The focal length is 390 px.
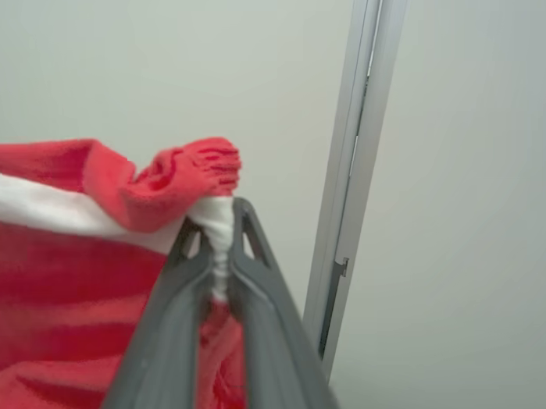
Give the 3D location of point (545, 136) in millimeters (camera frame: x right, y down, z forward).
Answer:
(364, -91, 550)

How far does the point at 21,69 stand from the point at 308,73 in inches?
26.35

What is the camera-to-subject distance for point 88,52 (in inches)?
29.14

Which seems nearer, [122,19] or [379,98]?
[379,98]

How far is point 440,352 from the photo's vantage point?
0.665m

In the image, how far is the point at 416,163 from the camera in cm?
61.2

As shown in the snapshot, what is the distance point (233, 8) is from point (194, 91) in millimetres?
157

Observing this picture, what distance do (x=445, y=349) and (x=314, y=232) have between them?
0.914 ft

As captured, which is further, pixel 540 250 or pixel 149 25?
pixel 149 25

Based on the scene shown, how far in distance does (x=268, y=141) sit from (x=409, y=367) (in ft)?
1.488

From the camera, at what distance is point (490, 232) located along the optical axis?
0.603m

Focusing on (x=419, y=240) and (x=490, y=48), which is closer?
(x=490, y=48)

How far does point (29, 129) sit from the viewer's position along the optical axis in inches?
33.39

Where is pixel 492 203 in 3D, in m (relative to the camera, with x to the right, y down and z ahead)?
(0.315, -0.002, 0.593)

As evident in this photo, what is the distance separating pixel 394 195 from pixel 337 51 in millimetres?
243

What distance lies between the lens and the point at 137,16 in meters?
0.686

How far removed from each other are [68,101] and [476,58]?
30.17 inches

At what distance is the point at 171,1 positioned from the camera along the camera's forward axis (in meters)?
0.659

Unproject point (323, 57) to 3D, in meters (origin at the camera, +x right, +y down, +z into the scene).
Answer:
(0.079, -0.233, 0.611)

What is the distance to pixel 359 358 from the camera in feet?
2.351

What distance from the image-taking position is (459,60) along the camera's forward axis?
557 mm
